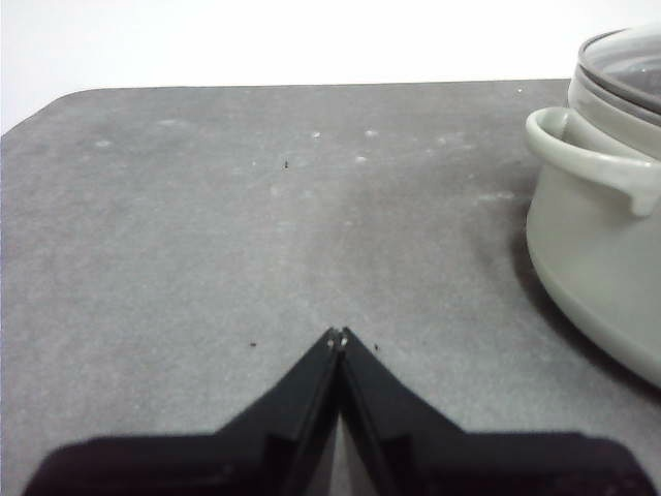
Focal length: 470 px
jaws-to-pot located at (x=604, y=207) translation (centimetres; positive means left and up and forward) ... [-12.4, 1.2, 10.9]
